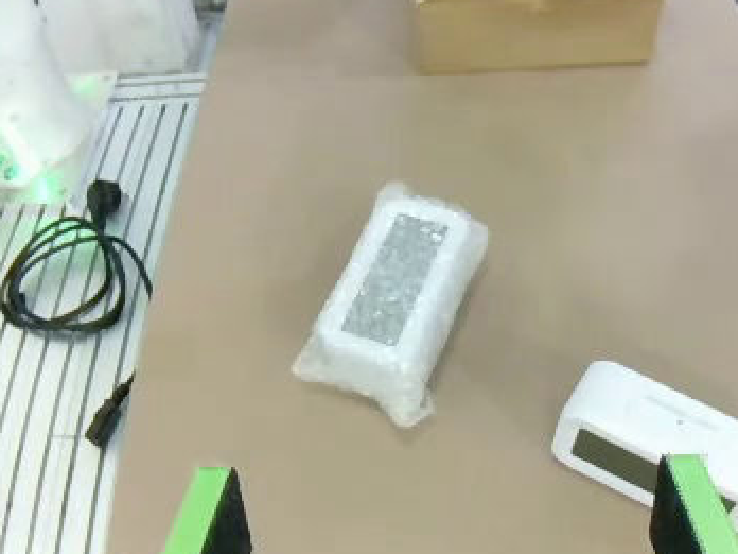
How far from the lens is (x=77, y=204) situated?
871 mm

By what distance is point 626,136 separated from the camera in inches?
26.83

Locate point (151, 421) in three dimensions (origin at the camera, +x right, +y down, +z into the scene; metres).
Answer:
(-0.161, 0.106, 0.550)

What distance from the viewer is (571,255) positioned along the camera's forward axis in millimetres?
606

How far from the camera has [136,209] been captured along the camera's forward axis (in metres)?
0.862

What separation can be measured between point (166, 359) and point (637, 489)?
35.4 centimetres

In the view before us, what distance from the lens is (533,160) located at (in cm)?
67.1

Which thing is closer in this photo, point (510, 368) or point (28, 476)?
point (510, 368)

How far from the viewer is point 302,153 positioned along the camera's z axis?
2.291ft

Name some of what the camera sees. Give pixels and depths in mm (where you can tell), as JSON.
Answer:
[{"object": "box", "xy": [533, 1]}, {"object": "worktop", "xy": [607, 226], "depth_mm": 621}, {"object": "flat wrapped clock", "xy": [391, 298], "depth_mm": 529}, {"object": "bare white clock", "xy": [664, 440]}]

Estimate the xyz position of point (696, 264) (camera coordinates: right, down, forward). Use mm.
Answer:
(264, -10, 589)

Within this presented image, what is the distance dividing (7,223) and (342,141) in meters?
0.449

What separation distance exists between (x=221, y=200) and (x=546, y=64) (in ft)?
1.142

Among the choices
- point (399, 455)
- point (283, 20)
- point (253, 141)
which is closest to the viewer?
point (399, 455)

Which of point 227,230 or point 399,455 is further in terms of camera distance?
point 227,230

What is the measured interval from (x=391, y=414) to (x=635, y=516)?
17.7 cm

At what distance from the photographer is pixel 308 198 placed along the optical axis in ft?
2.188

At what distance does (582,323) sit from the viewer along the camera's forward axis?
56.7 centimetres
